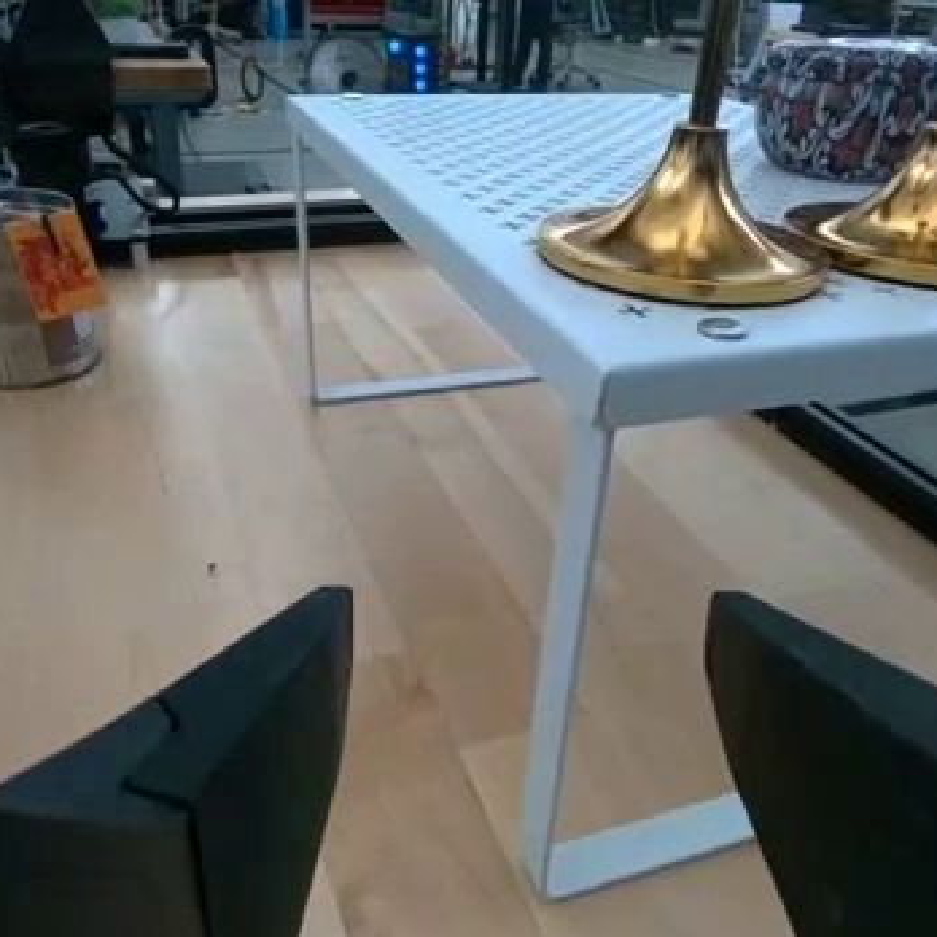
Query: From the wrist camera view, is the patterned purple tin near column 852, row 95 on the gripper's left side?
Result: No
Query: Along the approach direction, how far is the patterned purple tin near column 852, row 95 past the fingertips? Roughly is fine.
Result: Approximately 21 centimetres
